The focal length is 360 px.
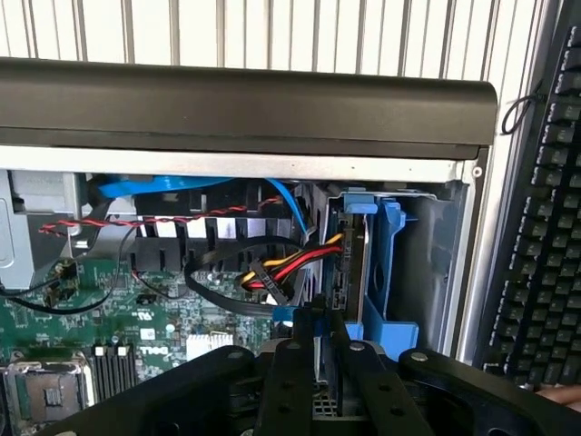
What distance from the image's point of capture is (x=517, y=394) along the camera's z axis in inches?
3.21

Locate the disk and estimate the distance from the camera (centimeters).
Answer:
(338,273), 20.1 centimeters

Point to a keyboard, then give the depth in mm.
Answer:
(545, 228), 328 mm

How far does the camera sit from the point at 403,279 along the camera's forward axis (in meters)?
0.249

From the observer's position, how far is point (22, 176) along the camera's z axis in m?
0.229

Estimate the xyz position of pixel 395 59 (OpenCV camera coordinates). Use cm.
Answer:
(9.7, -15.0, 32.7)

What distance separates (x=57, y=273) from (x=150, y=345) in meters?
0.109

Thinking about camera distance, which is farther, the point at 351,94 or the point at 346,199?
the point at 346,199

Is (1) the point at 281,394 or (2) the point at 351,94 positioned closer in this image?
(1) the point at 281,394

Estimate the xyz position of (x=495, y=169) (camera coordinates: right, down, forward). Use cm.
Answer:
(20.5, -5.3, 35.5)

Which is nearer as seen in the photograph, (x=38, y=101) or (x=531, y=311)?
(x=38, y=101)

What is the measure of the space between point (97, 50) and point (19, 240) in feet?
0.585

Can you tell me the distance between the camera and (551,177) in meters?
0.320

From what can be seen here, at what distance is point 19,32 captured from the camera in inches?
11.86

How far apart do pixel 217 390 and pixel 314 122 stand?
11.8 cm

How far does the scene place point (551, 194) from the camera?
1.077 feet

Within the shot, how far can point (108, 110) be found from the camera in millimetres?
156

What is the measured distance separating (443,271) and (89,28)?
342 millimetres

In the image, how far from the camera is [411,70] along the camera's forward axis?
329 millimetres
